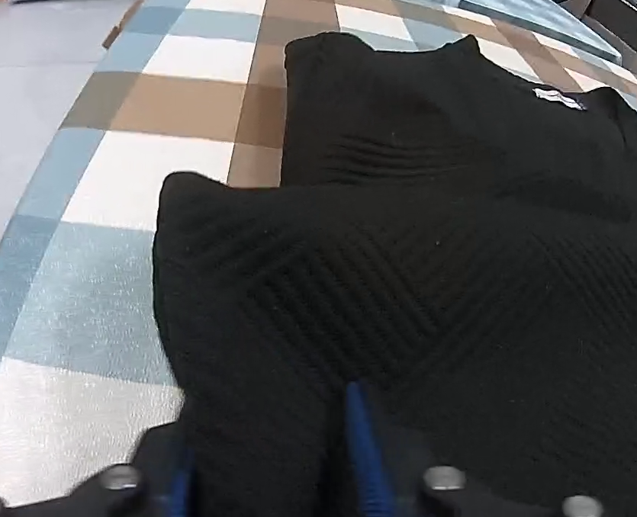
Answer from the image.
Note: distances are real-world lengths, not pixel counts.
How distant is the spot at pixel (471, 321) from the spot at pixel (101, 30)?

1.759 m.

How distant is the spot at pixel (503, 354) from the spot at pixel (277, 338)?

0.080 m.

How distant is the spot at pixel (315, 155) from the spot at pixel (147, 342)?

0.118 m.

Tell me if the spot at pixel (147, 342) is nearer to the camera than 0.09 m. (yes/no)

No.

